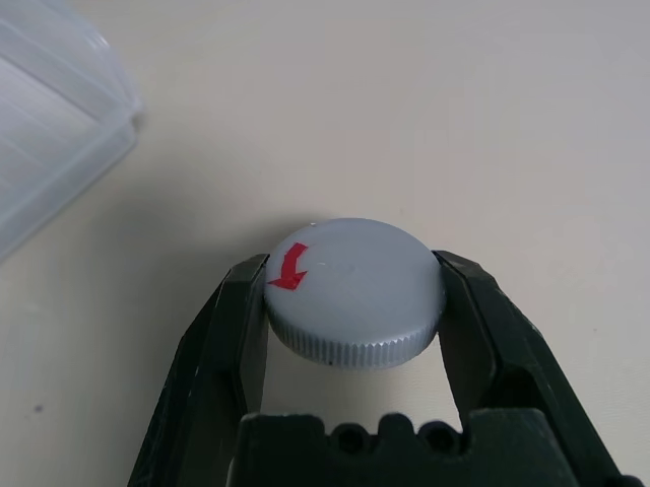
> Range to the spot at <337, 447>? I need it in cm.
Maybe 6.1 centimetres.
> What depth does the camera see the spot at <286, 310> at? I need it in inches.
Close to 4.1 inches.
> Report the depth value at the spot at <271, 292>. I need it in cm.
Depth: 10.8 centimetres.
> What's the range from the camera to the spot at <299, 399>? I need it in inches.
It's roughly 5.7 inches from the lens.
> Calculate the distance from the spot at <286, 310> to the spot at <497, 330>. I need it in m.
I'd say 0.050 metres.
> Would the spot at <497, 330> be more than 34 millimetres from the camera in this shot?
yep
